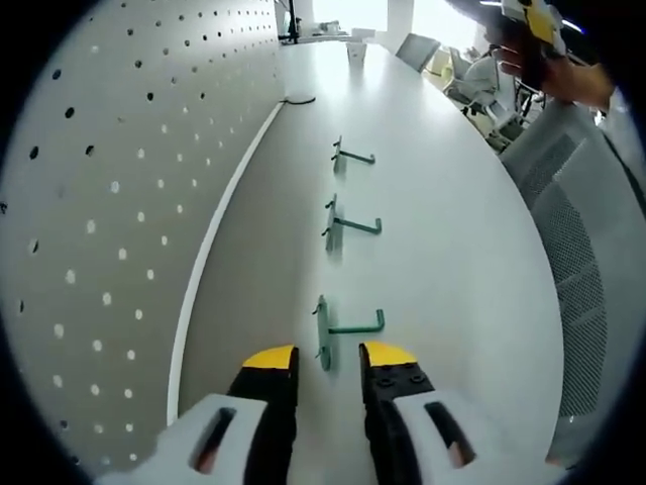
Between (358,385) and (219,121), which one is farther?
(219,121)

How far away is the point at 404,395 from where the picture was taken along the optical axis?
2.48 inches

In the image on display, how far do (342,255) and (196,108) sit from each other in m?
0.162

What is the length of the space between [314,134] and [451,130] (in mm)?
219

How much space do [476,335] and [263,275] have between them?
16.5cm

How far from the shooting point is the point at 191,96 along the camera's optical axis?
10.3cm

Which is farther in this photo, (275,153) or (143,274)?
(275,153)

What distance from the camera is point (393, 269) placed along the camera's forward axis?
0.148m

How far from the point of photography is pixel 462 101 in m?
1.304

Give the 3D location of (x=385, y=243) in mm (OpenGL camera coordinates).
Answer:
(45, 3, -160)

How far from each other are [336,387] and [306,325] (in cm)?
4.5

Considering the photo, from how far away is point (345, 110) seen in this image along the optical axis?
281 millimetres

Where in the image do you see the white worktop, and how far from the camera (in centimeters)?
(454, 263), 14.8 centimeters

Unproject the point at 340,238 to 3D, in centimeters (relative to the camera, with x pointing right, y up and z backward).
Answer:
(1.1, 0.6, -16.3)

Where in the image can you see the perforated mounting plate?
[111, 202]

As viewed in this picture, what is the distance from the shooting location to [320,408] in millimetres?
103

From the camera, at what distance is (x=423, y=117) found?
277 mm

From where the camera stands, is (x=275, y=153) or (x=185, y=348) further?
(x=275, y=153)

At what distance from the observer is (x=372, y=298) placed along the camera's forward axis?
0.138 m
